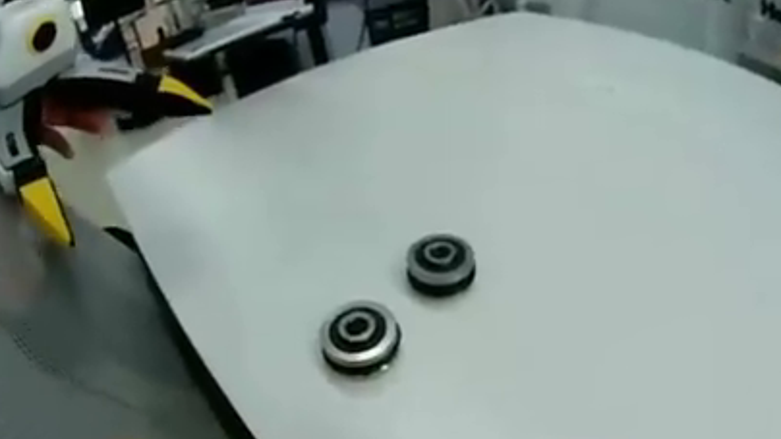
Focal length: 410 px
In this image, the depth of the small metal wheel at [360, 337] is roughly 20.9 cm.
In reality, the small metal wheel at [360, 337] is 4.1 cm wide.
